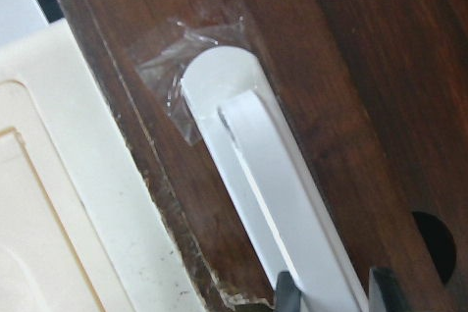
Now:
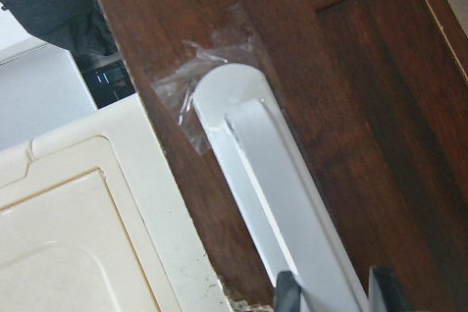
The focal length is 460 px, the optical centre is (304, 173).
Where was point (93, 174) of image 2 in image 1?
[6, 137]
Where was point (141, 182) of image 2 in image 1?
[78, 149]
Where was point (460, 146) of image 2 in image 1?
out of view
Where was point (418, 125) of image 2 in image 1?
out of view
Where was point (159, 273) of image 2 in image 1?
[109, 276]
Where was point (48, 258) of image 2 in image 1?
out of view
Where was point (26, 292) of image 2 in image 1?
out of view
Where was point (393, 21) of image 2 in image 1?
out of view
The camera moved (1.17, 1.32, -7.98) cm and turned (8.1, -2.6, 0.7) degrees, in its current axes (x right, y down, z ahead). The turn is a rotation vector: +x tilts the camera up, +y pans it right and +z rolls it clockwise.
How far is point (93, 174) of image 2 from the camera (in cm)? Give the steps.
In image 1: (6, 137)
Lens distortion: small
Corrected for the turn = (6, 137) rotated by (-8.1, 2.6, -0.7) degrees = (35, 206)
Parallax in x = 35 - 93 = -58 px
Pixels from centre = 35 - 304 = -269 px
Depth = (focal length × move right - pixels from centre × move ahead) / parallax = (460 × 1.17 - (-269) × (-7.98)) / (-58) = (538.2 - 2146.62) / (-58) = -1608.42 / (-58) = 27.7 cm
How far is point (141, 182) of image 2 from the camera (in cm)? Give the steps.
In image 1: (78, 149)
Lens distortion: small
Corrected for the turn = (78, 149) rotated by (-8.1, 2.6, -0.7) degrees = (103, 217)
Parallax in x = 103 - 141 = -38 px
Pixels from centre = 103 - 304 = -201 px
Depth = (focal length × move right - pixels from centre × move ahead) / parallax = (460 × 1.17 - (-201) × (-7.98)) / (-38) = (538.2 - 1603.98) / (-38) = -1065.78 / (-38) = 28.0 cm
